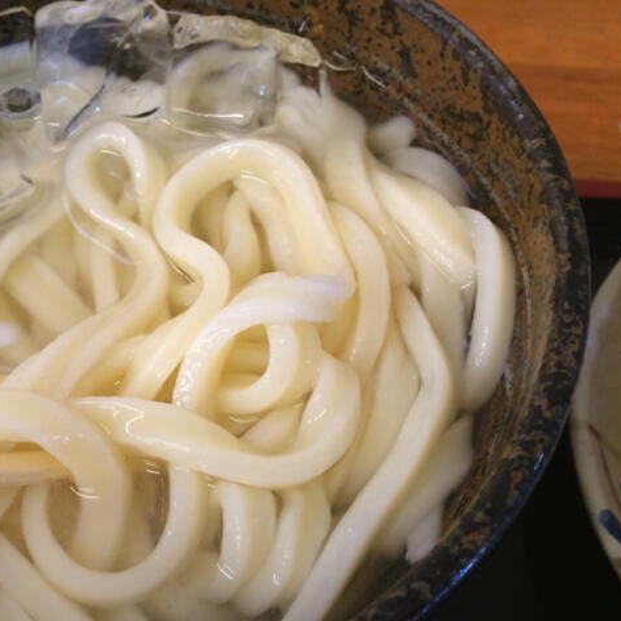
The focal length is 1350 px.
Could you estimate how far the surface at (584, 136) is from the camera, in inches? 15.5 inches.
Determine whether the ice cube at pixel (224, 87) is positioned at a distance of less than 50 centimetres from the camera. Yes.
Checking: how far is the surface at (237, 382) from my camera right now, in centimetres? 29.6 centimetres.
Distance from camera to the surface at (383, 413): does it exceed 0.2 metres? Yes.
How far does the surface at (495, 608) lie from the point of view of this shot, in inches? 12.0 inches.
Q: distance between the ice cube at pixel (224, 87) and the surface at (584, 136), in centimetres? 12.2 centimetres.
